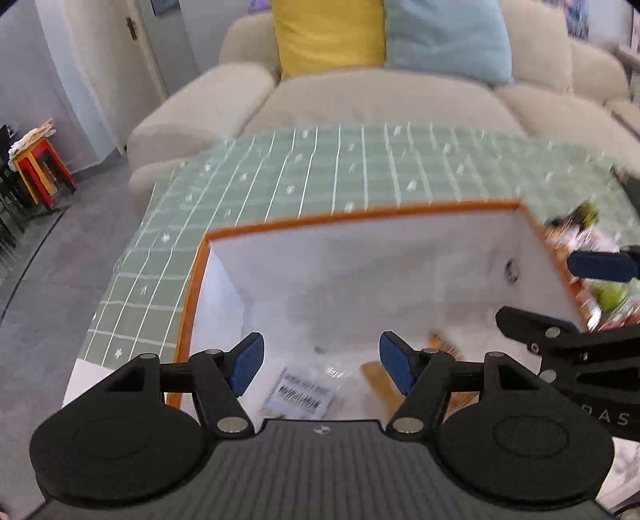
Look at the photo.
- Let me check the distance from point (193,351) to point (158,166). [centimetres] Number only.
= 61.0
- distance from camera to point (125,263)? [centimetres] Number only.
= 39.9
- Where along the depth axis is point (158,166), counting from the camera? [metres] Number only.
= 0.622
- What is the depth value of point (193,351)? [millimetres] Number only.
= 194
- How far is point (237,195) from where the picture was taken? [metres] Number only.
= 0.462
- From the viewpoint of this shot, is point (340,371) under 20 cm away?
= no
